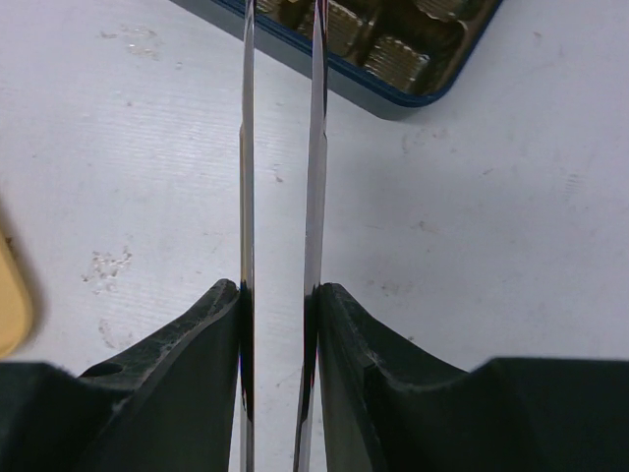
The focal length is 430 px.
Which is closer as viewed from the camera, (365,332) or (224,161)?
(365,332)

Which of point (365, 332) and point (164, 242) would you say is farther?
point (164, 242)

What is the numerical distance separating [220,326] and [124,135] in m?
0.21

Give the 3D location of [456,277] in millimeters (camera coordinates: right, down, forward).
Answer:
(89, 26, 276)

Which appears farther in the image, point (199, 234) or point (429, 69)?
point (199, 234)

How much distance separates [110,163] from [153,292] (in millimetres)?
87

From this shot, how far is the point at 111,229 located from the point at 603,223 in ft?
1.01

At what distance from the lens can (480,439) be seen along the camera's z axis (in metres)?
0.03

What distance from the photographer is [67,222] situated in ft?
0.87

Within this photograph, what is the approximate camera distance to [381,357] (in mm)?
80

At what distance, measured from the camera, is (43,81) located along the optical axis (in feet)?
0.83

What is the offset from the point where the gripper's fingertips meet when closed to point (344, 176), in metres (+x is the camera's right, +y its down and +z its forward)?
(0.031, -0.055, 0.117)

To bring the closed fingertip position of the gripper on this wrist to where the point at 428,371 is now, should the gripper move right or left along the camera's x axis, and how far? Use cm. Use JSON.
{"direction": "right", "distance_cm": 3.2}

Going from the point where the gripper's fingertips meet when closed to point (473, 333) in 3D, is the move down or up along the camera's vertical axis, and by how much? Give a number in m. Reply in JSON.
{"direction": "down", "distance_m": 0.045}

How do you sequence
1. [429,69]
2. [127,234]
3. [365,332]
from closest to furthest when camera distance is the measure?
1. [365,332]
2. [429,69]
3. [127,234]

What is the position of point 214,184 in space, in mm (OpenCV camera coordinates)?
(-63, -32, 265)

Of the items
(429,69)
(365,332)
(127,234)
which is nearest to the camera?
(365,332)

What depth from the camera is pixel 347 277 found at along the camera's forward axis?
274 mm

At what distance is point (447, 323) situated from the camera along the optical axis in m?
0.28

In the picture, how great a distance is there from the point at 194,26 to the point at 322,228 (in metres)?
0.15

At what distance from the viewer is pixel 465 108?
0.858 ft

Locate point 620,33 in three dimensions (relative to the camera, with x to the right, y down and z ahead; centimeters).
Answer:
(17.7, -11.7, 25.7)

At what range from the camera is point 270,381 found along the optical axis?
28.3 cm

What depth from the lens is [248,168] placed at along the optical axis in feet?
0.86

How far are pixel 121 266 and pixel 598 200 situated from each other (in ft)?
0.99

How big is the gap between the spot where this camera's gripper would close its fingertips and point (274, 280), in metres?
0.13

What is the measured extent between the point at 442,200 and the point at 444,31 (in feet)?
0.31
